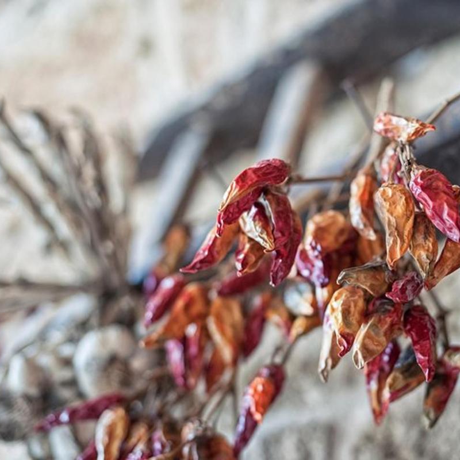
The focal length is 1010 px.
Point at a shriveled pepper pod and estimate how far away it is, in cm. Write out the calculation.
Location: (80, 411)
Opposite edges: (35, 427), (125, 397)
Size in pixels = √((125 − 35)² + (427 − 397)²) = 95 px
True size ≈ 6.4 cm
Depth = focal length × true size / size in pixels = 1010 × 6.4 / 95 = 68.0 cm
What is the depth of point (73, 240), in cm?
85.0
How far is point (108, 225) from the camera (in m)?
0.855
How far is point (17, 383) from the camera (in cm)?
73.5
